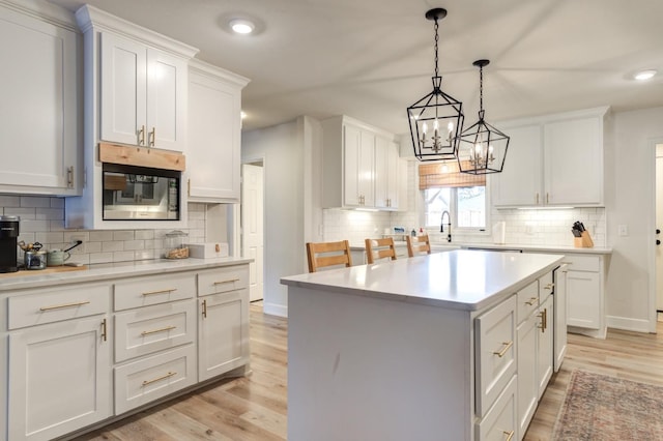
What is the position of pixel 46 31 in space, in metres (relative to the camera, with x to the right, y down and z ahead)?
(-1.66, -1.10, 2.29)

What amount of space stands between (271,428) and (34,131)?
219 centimetres

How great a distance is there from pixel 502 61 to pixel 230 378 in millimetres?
3247

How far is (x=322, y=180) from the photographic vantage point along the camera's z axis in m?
4.83

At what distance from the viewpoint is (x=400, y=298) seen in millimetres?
1464

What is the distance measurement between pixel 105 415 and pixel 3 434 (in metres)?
0.46

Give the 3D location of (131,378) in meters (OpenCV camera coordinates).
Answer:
(-1.20, 0.94, 2.35)

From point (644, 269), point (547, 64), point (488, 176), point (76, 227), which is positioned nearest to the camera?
point (76, 227)

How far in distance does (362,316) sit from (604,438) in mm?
1752

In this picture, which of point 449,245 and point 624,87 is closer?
point 624,87

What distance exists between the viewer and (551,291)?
2703 millimetres

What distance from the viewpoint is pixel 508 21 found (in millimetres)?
2465

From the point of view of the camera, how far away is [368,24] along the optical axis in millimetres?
2527

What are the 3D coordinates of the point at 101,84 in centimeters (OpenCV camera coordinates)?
(-139, -82, 238)

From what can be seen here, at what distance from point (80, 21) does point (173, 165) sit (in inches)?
38.9

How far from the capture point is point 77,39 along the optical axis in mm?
2430

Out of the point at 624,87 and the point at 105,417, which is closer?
the point at 105,417

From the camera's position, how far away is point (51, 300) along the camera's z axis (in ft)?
6.64

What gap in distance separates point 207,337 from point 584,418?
2.49m

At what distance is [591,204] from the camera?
14.2 feet

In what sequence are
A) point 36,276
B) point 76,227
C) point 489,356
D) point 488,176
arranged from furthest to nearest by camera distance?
point 488,176 > point 76,227 > point 36,276 > point 489,356

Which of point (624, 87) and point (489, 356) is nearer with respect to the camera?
point (489, 356)

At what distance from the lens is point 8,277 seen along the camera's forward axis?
200 centimetres
